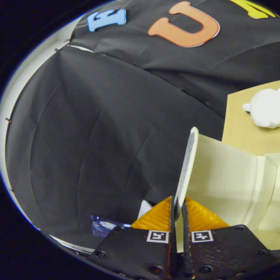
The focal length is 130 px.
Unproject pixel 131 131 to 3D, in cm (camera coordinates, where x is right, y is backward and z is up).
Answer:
(-5.6, -78.2, 5.9)

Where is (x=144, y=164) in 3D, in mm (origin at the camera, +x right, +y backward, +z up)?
(25, -818, -179)

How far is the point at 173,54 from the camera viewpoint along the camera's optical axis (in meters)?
0.543

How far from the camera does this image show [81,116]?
28.25 inches

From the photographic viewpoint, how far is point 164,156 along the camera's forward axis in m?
0.833

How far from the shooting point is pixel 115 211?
811mm

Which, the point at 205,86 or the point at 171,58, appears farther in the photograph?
the point at 205,86

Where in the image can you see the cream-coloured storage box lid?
[186, 165]

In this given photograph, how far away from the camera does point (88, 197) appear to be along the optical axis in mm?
762

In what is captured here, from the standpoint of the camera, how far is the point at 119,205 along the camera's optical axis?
2.669ft

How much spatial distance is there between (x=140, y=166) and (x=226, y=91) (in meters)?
0.795

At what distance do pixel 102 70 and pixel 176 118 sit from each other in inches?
25.87

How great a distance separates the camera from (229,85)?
1.784 ft

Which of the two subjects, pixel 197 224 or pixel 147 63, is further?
pixel 147 63

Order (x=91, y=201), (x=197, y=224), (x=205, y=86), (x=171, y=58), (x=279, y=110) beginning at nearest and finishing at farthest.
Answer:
(x=197, y=224), (x=279, y=110), (x=171, y=58), (x=205, y=86), (x=91, y=201)

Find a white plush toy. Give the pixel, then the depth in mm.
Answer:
(269, 108), 218 mm

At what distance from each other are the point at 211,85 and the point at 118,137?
2.280 feet

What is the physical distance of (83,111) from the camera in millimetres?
717

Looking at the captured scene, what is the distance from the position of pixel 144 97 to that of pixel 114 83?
233 millimetres
